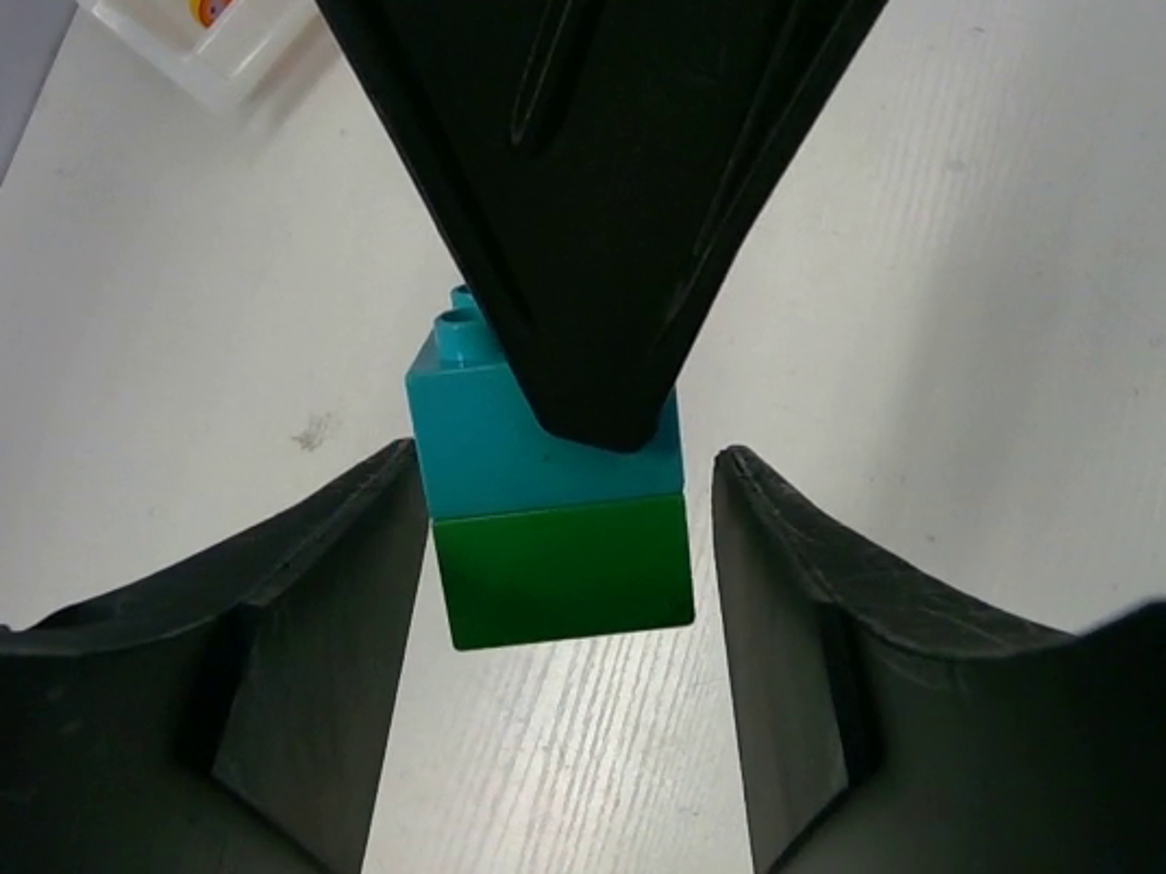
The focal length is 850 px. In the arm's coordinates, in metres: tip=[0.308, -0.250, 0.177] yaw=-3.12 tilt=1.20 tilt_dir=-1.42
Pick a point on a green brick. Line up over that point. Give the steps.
Green brick: pixel (584, 570)
Where the gripper would land: (565, 462)
Offset right in the image ≈ 0.016 m
Offset up in the image ≈ -0.020 m
Image right, in the arm's axes = (cos(yaw), sin(yaw)) = (cos(-3.12), sin(-3.12)) = (-1.000, -0.022)
Image up, in the arm's axes = (-sin(yaw), cos(yaw)) = (0.022, -1.000)
Move = offset right × image right + offset up × image up = 0.016 × (-1.000, -0.022) + (-0.020) × (0.022, -1.000) = (-0.016, 0.020) m
New position = tip + move = (0.308, -0.250) + (-0.016, 0.020) = (0.292, -0.230) m
Distance to move = √((-0.016)² + 0.020²) = 0.026 m
Already lined up (within 0.02 m)? 0.026 ≥ 0.02, so no
